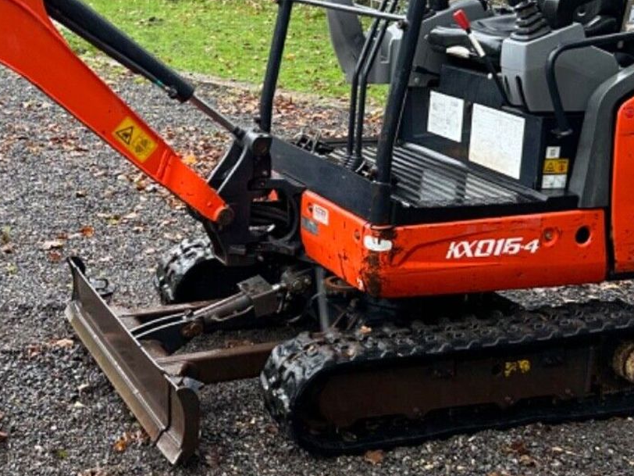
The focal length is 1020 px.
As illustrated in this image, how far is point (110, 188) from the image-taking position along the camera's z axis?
7433 millimetres

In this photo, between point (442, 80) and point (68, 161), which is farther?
point (68, 161)

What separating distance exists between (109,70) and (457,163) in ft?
25.6

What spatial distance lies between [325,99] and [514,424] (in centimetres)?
675

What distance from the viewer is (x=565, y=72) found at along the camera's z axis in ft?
13.9

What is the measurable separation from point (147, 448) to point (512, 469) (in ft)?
4.66

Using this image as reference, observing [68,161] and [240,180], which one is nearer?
[240,180]

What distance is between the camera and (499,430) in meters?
4.47

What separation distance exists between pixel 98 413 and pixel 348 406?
1055mm

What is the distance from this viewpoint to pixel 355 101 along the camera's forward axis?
178 inches

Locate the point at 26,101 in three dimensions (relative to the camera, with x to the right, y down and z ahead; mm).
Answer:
(-2971, -1396, 10131)

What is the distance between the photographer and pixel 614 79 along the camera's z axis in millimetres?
4254

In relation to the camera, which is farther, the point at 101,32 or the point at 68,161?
the point at 68,161

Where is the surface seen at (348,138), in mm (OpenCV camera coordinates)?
(137, -456, 4749)

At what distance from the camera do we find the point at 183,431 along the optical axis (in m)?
3.90

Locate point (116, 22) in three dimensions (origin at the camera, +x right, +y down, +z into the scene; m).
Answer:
(-3.15, -3.40, 15.74)

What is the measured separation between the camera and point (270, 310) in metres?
4.62

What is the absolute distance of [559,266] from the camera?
4370mm

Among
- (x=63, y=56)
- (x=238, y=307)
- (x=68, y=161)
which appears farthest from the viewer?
(x=68, y=161)

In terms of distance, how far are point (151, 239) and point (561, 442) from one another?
2.99 meters

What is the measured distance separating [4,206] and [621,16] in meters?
4.20

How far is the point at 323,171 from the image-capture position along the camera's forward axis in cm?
435

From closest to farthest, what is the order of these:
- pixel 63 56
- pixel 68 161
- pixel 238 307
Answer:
pixel 63 56, pixel 238 307, pixel 68 161
